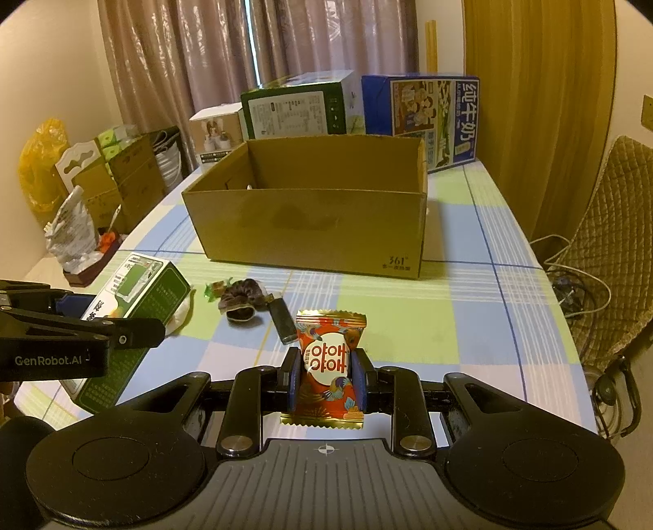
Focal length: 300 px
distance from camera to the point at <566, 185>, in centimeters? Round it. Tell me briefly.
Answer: The distance between the lens and the point at <566, 185> is 70 centimeters.
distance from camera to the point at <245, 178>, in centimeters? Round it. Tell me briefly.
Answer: The distance between the lens and the point at <245, 178> is 56 centimeters.
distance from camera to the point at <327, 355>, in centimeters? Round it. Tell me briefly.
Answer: The distance between the lens and the point at <327, 355> is 14 centimeters.
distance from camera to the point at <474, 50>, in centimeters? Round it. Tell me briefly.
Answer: The distance between the lens and the point at <474, 50> is 52 centimeters.
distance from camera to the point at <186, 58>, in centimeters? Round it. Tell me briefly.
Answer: The distance between the lens and the point at <186, 58> is 123 centimeters.
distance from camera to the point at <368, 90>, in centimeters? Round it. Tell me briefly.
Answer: The distance between the lens and the point at <368, 90> is 52 centimeters.
